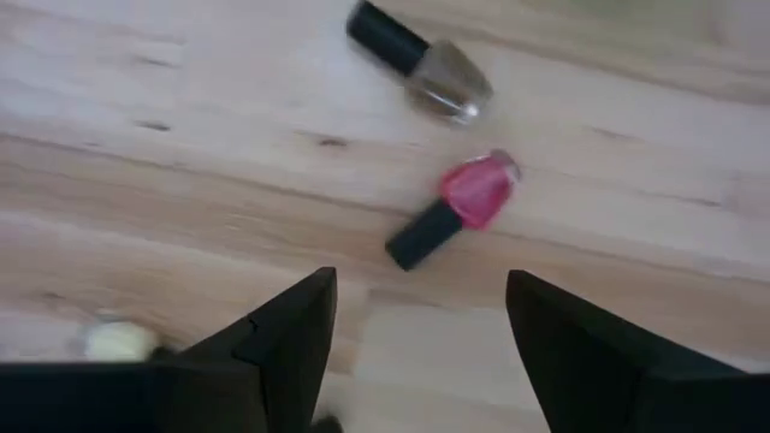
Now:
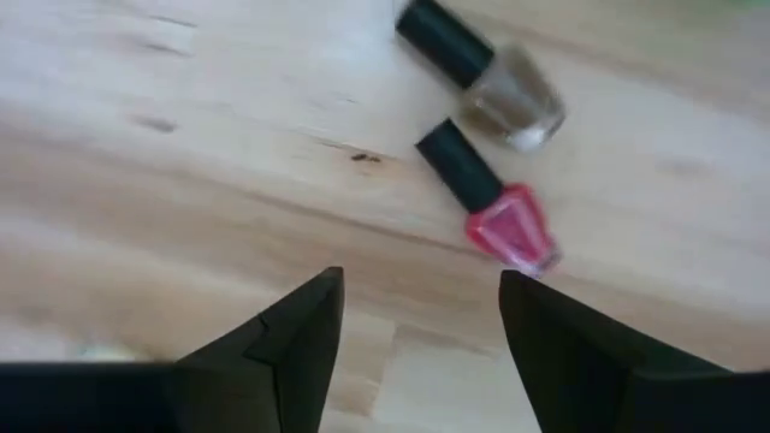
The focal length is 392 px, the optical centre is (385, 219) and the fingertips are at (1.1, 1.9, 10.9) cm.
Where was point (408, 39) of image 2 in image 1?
[357, 40]
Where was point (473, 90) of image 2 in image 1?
[413, 79]
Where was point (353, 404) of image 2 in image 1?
[335, 365]
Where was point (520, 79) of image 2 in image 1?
[452, 68]
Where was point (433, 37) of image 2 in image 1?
[378, 37]
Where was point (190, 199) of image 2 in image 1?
[187, 188]
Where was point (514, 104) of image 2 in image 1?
[448, 88]
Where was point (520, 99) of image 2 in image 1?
[453, 84]
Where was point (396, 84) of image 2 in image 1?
[354, 79]
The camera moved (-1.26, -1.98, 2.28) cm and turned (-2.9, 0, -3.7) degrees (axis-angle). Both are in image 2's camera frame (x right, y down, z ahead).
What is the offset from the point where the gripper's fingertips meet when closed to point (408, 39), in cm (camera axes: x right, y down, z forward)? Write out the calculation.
Same point in image 1: (357, 40)
Lens distortion: small
Without the rotation = (357, 40) rotated by (2.9, 0, 3.7) degrees = (369, 14)
Parallax in x = 369 - 408 = -39 px
Pixels from centre = 369 - 385 = -16 px
Depth = (focal length * move right - pixels from centre * move ahead) / parallax = (392 * (-1.26) - (-16) * 2.28) / (-39) = (-493.92 - (-36.48)) / (-39) = -457.44 / (-39) = 11.7 cm
Right of the camera = (x - centre x) * depth / focal length = (408 - 385) * 11.7 / 392 = 0.7 cm
Down from the camera = (y - centre y) * depth / focal length = (39 - 219) * 11.7 / 392 = -5.4 cm
From the fingertips = (right, down, depth) - fingertips = (0.7, -5.4, 11.7) - (1.1, 1.9, 10.9) = (-0.4, -7.3, 0.8) cm
Between the fingers? no
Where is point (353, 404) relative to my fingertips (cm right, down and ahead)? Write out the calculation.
Same point in image 1: (335, 365)
Lens distortion: small
Without the rotation = (335, 365) rotated by (2.9, 0, 3.7) degrees = (327, 339)
Parallax in y = 339 - 404 = -65 px
Pixels from centre = 339 - 219 = 120 px
Depth = (focal length * move down - pixels from centre * move ahead) / parallax = (392 * (-1.98) - 120 * 2.28) / (-65) = (-776.16 - 273.6) / (-65) = -1049.76 / (-65) = 16.2 cm
Right of the camera = (x - centre x) * depth / focal length = (353 - 385) * 16.2 / 392 = -1.3 cm
Down from the camera = (y - centre y) * depth / focal length = (404 - 219) * 16.2 / 392 = 7.6 cm
From the fingertips = (right, down, depth) - fingertips = (-1.3, 7.6, 16.2) - (1.1, 1.9, 10.9) = (-2.4, 5.7, 5.3) cm
Between the fingers? no
